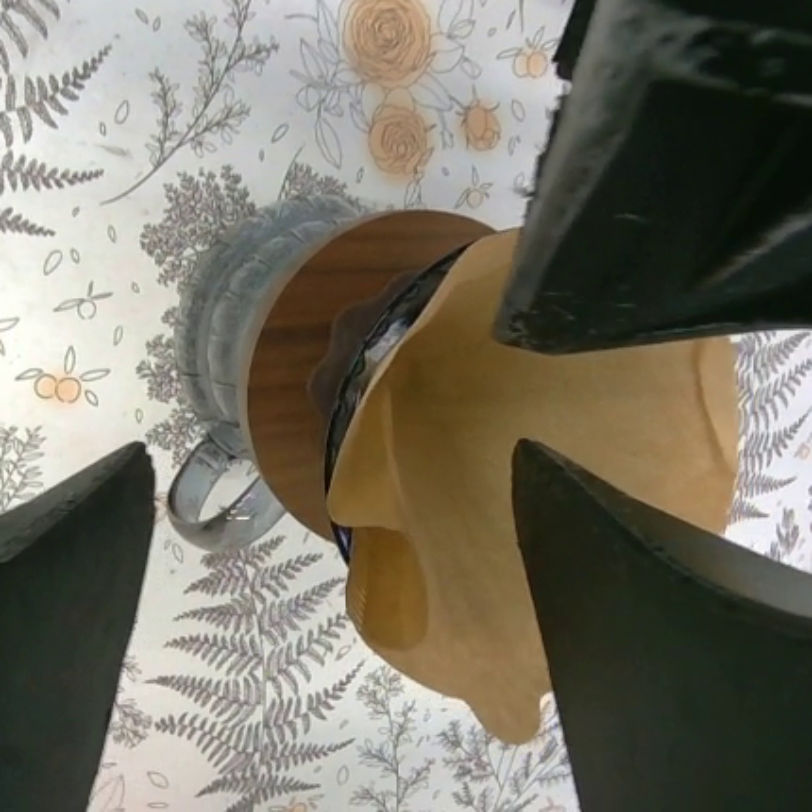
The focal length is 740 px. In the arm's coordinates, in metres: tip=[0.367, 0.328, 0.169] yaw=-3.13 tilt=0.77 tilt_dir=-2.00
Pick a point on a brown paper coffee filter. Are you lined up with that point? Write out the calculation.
Brown paper coffee filter: pixel (642, 416)
Going straight down, the gripper lands at: (329, 463)
Gap right in the image ~ 0.077 m
Gap up in the image ~ 0.002 m
Image right, in the arm's axes = (cos(yaw), sin(yaw)) = (cos(-3.13), sin(-3.13)) = (-1.000, -0.012)
Image up, in the arm's axes = (-sin(yaw), cos(yaw)) = (0.012, -1.000)
Move = gap right * image right + gap up * image up = 0.077 * (-1.000, -0.012) + 0.002 * (0.012, -1.000) = (-0.077, -0.003) m
New position = tip + move = (0.367, 0.328) + (-0.077, -0.003) = (0.290, 0.325) m
Length of the move = sqrt((-0.077)**2 + (-0.003)**2) = 0.077 m
Lined up (within 0.02 m)? 0.077 >= 0.02, so no
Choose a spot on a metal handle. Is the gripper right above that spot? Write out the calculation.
Metal handle: pixel (252, 510)
Going straight down, the gripper lands at: (329, 463)
Gap right in the image ~ 0.004 m
Gap up in the image ~ -0.038 m
Image right, in the arm's axes = (cos(yaw), sin(yaw)) = (cos(-3.13), sin(-3.13)) = (-1.000, -0.012)
Image up, in the arm's axes = (-sin(yaw), cos(yaw)) = (0.012, -1.000)
Move = gap right * image right + gap up * image up = 0.004 * (-1.000, -0.012) + (-0.038) * (0.012, -1.000) = (-0.004, 0.038) m
New position = tip + move = (0.367, 0.328) + (-0.004, 0.038) = (0.363, 0.366) m
Length of the move = sqrt((-0.004)**2 + 0.038**2) = 0.038 m
Lined up (within 0.02 m)? 0.038 >= 0.02, so no
